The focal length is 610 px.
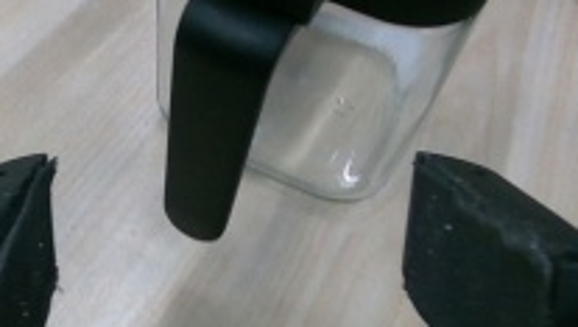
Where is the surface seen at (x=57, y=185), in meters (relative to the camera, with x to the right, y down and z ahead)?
(-0.065, 0.006, 0.163)

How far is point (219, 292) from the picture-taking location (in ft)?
0.51

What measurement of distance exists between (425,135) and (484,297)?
0.374ft

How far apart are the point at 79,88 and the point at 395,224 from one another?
0.340ft

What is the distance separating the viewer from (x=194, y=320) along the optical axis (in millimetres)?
149

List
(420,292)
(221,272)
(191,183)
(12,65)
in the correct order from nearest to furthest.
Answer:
(420,292) → (191,183) → (221,272) → (12,65)

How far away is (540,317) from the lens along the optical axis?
7.7 centimetres

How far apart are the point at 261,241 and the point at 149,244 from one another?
0.03 meters

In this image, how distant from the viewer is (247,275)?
159 mm

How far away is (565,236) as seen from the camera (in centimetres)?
8.1

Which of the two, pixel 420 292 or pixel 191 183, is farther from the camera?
pixel 191 183

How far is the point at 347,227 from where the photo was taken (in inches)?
6.81

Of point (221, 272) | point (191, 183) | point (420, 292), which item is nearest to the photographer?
point (420, 292)

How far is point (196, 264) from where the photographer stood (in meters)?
0.16

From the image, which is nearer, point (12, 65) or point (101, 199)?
point (101, 199)

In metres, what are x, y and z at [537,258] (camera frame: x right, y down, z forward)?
(0.029, 0.011, 0.078)

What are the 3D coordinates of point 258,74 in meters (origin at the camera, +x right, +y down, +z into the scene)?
(-0.006, -0.016, 0.107)

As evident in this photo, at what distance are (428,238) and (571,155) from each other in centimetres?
12.1

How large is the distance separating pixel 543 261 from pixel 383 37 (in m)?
0.07

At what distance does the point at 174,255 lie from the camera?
0.16 meters

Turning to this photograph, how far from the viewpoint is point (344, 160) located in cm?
16.7

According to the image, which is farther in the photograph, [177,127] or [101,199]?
[101,199]

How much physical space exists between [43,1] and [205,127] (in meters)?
0.12
